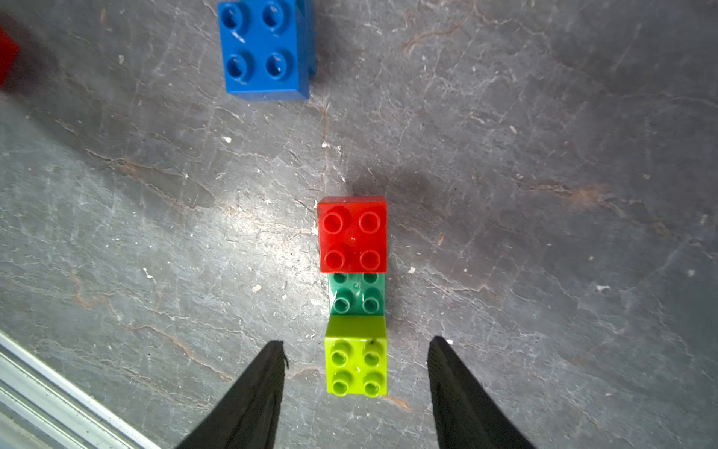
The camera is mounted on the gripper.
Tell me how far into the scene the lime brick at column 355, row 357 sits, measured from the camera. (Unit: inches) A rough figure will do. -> I'd say 5 in.
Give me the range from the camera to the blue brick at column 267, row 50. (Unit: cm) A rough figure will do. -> Looks like 10 cm.
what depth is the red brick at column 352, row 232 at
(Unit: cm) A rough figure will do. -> About 11 cm.
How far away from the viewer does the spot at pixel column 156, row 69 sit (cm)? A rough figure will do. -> Looks like 14 cm.
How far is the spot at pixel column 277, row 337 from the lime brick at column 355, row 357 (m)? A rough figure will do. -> Around 0.07 m.
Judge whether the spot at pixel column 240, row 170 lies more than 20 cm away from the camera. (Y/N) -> N
